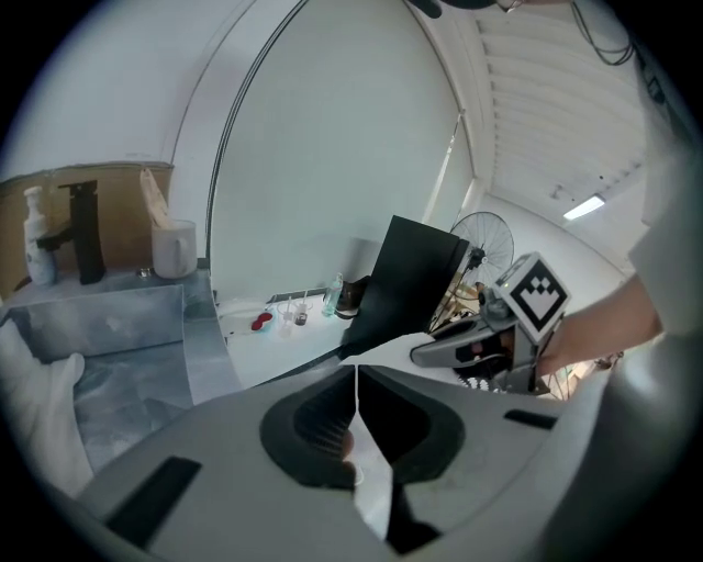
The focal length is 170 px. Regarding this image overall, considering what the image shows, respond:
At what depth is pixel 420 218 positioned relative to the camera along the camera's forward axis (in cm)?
160.3

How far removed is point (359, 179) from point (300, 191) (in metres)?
0.368

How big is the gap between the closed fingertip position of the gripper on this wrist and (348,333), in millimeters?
1054

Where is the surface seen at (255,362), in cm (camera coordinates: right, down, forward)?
(-44.1, 35.8, 63.5)

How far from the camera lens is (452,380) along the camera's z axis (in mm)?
179

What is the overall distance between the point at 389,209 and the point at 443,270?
2.288ft

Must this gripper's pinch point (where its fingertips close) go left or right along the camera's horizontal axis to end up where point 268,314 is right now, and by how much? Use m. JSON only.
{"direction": "left", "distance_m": 0.353}

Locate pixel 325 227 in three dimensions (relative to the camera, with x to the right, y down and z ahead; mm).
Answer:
(-151, -294, 845)

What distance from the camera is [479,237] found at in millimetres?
1288

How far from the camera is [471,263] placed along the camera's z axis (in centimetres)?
131.3

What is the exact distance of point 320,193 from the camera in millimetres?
720

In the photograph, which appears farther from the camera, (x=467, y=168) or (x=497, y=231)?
(x=467, y=168)

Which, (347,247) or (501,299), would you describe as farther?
(347,247)

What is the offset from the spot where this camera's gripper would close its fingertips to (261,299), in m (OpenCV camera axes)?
(-0.398, 0.015, 0.536)

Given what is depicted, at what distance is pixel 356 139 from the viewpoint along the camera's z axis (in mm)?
681

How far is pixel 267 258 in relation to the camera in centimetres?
69.8

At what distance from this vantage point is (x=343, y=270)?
1114 mm

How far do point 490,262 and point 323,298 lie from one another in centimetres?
148.1

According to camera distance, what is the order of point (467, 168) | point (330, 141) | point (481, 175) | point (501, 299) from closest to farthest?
point (501, 299)
point (330, 141)
point (467, 168)
point (481, 175)

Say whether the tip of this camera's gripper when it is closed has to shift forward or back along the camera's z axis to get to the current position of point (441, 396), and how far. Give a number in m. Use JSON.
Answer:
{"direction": "back", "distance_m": 0.049}

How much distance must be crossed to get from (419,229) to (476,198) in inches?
130.01

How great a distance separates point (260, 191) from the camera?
538 millimetres

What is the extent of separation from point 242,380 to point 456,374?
0.851m

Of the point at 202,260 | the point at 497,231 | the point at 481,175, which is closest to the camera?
the point at 202,260

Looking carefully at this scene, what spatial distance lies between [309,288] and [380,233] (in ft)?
2.192

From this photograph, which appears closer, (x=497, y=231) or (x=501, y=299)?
(x=501, y=299)

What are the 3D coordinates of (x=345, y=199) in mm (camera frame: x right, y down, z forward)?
(-47, -454, 837)
